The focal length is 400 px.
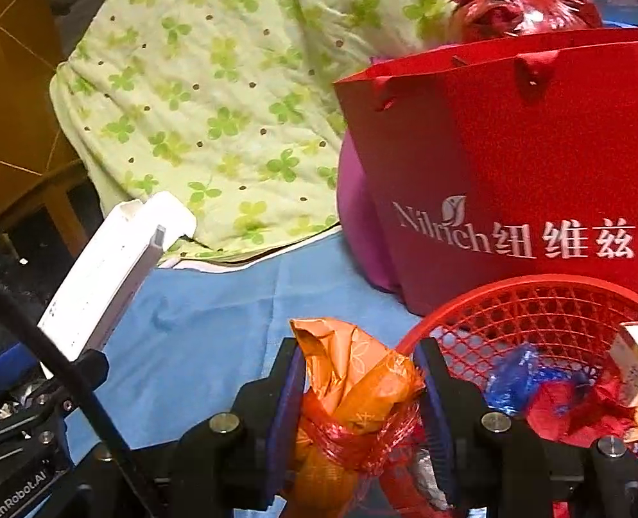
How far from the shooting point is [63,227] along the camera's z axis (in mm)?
1100

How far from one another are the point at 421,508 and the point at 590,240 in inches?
9.24

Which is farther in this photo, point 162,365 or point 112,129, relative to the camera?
point 112,129

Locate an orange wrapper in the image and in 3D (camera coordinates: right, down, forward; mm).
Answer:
[348, 407], at (8, 44, 110)

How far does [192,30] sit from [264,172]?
1.682 feet

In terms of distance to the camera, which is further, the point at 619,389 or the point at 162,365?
the point at 162,365

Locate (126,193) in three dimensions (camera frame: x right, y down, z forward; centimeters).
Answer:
(-64.7, -21.0, 119.3)

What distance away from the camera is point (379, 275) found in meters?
0.608

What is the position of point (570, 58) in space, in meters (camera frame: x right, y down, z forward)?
(0.158, -0.128, 0.190)

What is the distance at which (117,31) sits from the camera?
1.023 metres

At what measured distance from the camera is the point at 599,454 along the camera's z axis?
0.202 feet

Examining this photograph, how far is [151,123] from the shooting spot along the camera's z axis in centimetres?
110.3

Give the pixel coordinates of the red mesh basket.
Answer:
(554, 298)

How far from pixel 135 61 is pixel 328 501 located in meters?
1.323

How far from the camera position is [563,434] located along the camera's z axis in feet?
0.718

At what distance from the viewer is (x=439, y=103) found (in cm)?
26.8

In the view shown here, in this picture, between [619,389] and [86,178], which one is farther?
[86,178]

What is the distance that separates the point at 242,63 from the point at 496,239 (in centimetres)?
99.2

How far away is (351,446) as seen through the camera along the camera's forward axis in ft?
0.351
